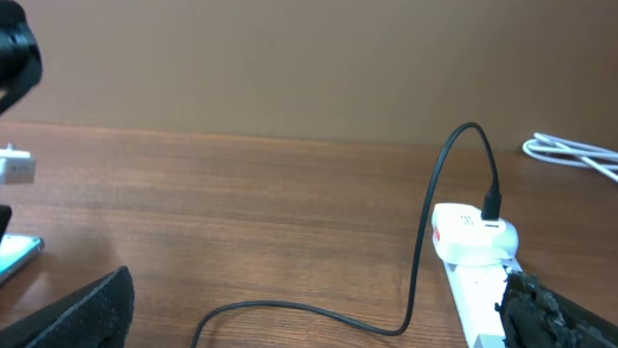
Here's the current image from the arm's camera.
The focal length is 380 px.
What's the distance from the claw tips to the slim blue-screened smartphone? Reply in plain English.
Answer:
Looks like 38.8 cm.
